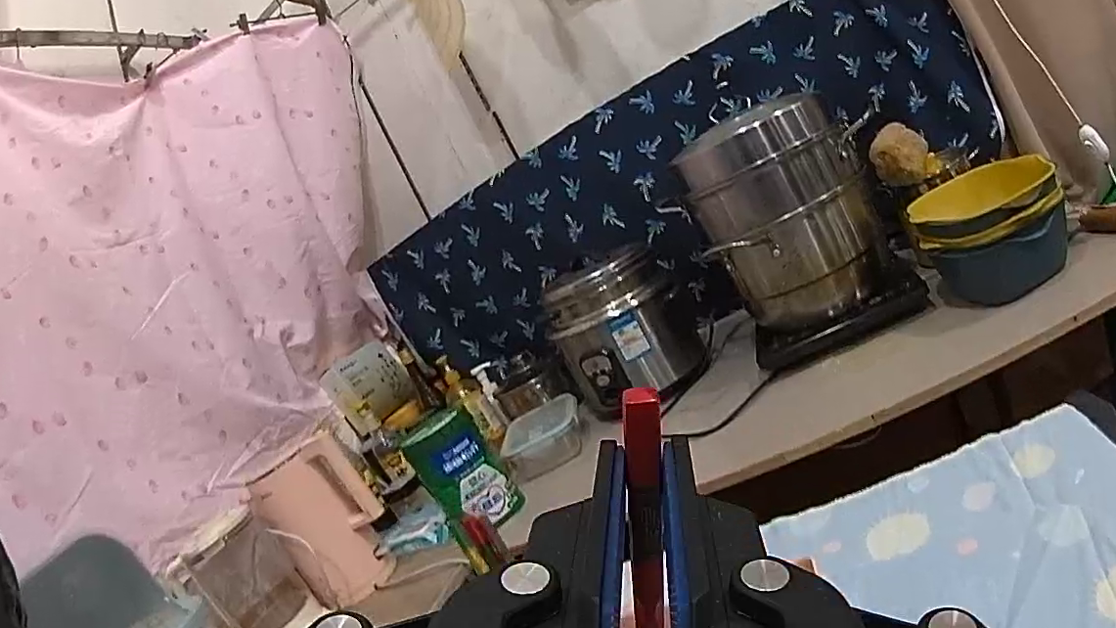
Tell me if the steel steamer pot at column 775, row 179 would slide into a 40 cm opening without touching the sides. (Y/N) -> Y.
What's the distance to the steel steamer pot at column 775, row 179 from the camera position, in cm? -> The depth is 82.5 cm.
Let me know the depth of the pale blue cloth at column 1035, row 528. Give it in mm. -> I'd say 394 mm.
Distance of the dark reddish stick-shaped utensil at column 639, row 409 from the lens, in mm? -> Maybe 109 mm.
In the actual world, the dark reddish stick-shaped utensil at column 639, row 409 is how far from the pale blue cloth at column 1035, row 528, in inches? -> roughly 17.9 in
